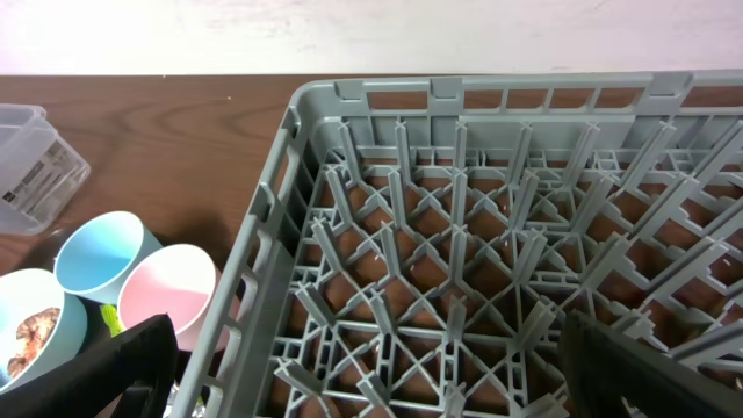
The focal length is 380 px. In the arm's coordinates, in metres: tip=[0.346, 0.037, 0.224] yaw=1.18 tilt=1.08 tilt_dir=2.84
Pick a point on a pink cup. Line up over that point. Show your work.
Pink cup: at (168, 288)
Spot straight below the gripper: below the image
Error right in the image ≈ -0.181 m
Error up in the image ≈ 0.094 m
Image right, in the arm's axes = (cos(yaw), sin(yaw)) = (cos(1.18), sin(1.18)) = (0.381, 0.925)
Image up, in the arm's axes = (-sin(yaw), cos(yaw)) = (-0.925, 0.381)
Move = error right * image right + error up * image up = -0.181 * (0.381, 0.925) + 0.094 * (-0.925, 0.381) = (-0.156, -0.132) m
Target = tip + move = (0.346, 0.037) + (-0.156, -0.132) = (0.190, -0.095) m
Distance to move = sqrt((-0.156)^2 + (-0.132)^2) = 0.204 m
Lined up to begin with (within 0.02 m)? 0.204 >= 0.02, so no
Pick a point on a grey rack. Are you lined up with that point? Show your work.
Grey rack: at (478, 257)
Spot straight below the gripper: below the image
Error right in the image ≈ 0.065 m
Error up in the image ≈ 0.137 m
Image right, in the arm's axes = (cos(yaw), sin(yaw)) = (cos(1.18), sin(1.18)) = (0.381, 0.925)
Image up, in the arm's axes = (-sin(yaw), cos(yaw)) = (-0.925, 0.381)
Move = error right * image right + error up * image up = 0.065 * (0.381, 0.925) + 0.137 * (-0.925, 0.381) = (-0.102, 0.112) m
Target = tip + move = (0.346, 0.037) + (-0.102, 0.112) = (0.244, 0.149) m
Distance to move = sqrt((-0.102)^2 + 0.112^2) = 0.151 m
Lined up (within 0.02 m)? 0.151 >= 0.02, so no
